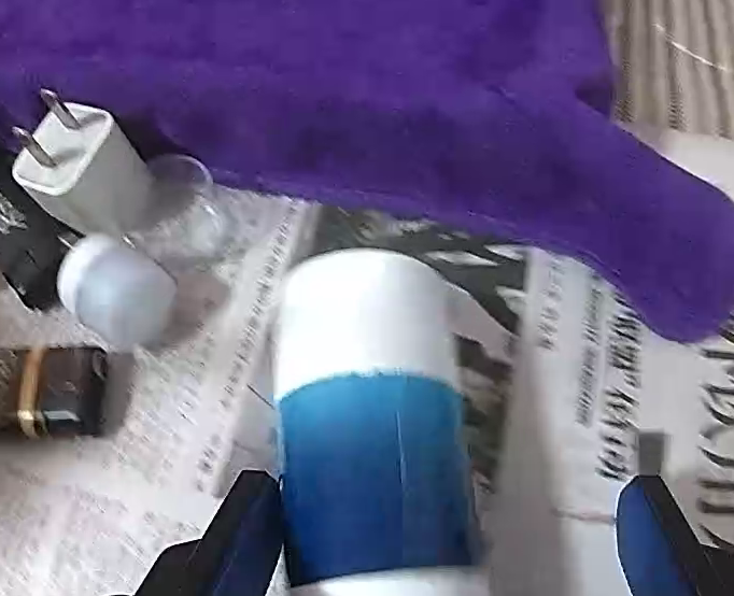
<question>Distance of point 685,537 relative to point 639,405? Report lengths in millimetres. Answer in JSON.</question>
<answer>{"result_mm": 55}</answer>
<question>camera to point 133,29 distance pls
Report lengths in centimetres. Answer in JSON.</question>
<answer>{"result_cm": 22.6}</answer>
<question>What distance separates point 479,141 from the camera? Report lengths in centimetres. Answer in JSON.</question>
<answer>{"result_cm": 14.0}</answer>
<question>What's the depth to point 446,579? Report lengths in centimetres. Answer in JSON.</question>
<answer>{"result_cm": 10.1}</answer>
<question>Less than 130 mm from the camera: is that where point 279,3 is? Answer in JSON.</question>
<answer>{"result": false}</answer>
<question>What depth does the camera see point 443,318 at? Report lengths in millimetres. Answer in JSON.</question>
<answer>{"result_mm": 128}</answer>
